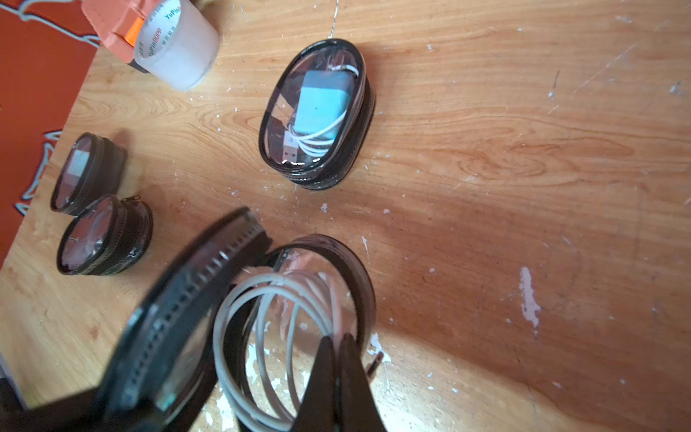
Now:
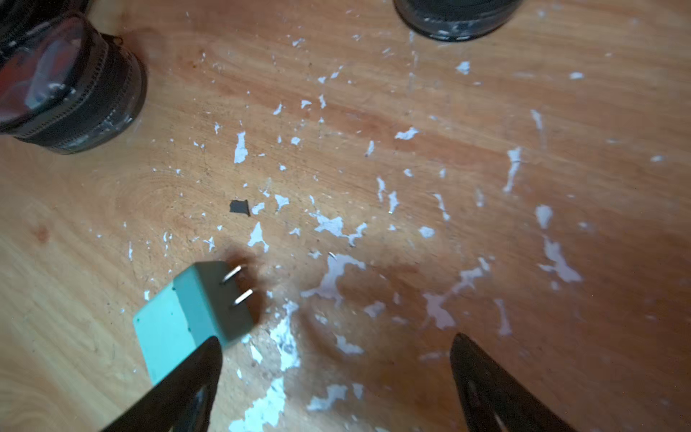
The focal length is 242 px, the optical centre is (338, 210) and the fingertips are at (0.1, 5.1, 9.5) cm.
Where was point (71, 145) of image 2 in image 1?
[111, 271]
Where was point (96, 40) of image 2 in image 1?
[119, 212]
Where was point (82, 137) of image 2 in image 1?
[117, 266]
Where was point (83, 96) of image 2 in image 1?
[113, 247]
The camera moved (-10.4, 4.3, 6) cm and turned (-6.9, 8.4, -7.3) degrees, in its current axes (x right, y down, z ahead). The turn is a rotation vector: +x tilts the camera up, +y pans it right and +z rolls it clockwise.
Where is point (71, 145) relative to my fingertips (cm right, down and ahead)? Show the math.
In image 1: (111, 271)
Lens distortion: small, but non-square pixels can throw off triangulation
Depth by eye ≈ 17.7 cm
Right of the camera ≈ -19.6 cm
Down from the camera ≈ -4.4 cm
From the fingertips = (right, down, depth) − fingertips = (-19.6, -4.4, 17.7) − (0.1, 5.1, 9.5) = (-19.7, -9.5, 8.2) cm
Between the fingers? no
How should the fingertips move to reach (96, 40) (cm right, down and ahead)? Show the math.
In image 1: (119, 212)
Lens distortion: small, but non-square pixels can throw off triangulation
Depth by eye ≈ 15.5 cm
Right of the camera ≈ -15.5 cm
Down from the camera ≈ -10.2 cm
From the fingertips = (right, down, depth) − fingertips = (-15.5, -10.2, 15.5) − (0.1, 5.1, 9.5) = (-15.6, -15.3, 6.0) cm
Between the fingers? no
